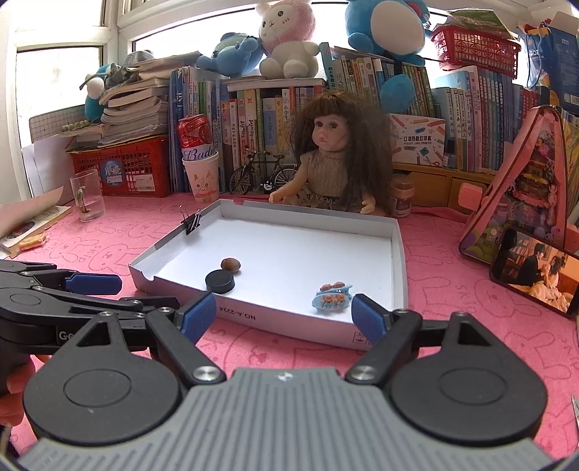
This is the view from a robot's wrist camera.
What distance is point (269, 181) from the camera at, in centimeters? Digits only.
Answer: 57.8
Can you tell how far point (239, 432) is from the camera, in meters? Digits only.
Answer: 0.038
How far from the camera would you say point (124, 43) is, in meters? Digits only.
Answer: 0.671
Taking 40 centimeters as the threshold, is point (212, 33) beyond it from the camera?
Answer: Yes.
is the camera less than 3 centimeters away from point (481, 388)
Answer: No.
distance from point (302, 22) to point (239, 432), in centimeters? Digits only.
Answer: 67.5
